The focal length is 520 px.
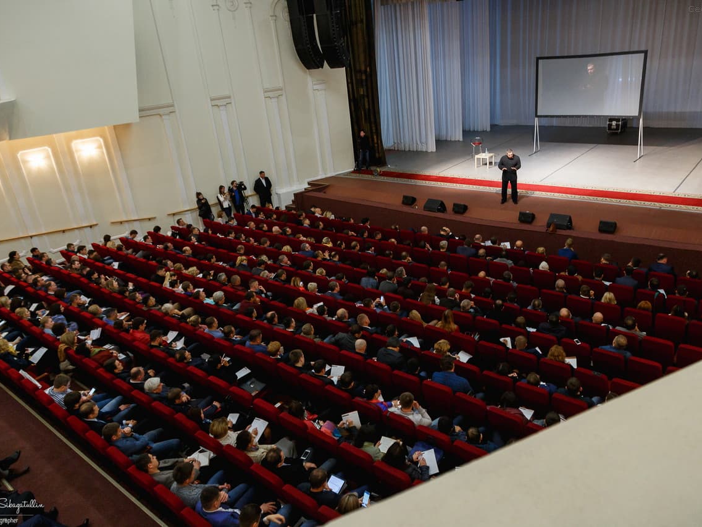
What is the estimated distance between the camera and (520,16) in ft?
57.9

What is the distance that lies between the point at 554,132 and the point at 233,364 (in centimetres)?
1477

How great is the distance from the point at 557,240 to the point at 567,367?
16.3ft

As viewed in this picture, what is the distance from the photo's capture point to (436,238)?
32.4 ft

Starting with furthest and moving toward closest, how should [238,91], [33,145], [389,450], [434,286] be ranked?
1. [238,91]
2. [33,145]
3. [434,286]
4. [389,450]

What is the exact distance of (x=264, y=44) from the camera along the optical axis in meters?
14.1

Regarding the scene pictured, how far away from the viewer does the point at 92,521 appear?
14.2ft

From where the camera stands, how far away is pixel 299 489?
13.8 ft

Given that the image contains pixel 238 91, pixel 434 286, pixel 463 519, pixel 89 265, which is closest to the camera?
pixel 463 519

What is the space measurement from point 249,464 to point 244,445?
0.17 m

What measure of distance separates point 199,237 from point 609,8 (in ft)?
45.2

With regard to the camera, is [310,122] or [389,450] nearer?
[389,450]

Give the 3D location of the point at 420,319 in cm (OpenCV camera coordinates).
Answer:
(88, 72, 660)

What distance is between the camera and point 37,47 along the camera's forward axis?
10.0 metres

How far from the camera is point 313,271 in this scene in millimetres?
8954

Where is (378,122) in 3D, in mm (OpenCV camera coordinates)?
(873, -4425, 16281)

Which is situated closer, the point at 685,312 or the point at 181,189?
the point at 685,312

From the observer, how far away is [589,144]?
1518cm

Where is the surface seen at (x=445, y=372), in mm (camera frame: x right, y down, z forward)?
(998, 1155, 5472)

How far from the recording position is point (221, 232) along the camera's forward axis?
11932 millimetres

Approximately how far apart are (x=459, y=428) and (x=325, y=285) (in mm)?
3897

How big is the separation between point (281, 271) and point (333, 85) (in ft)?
30.0

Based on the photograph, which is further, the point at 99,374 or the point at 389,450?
the point at 99,374
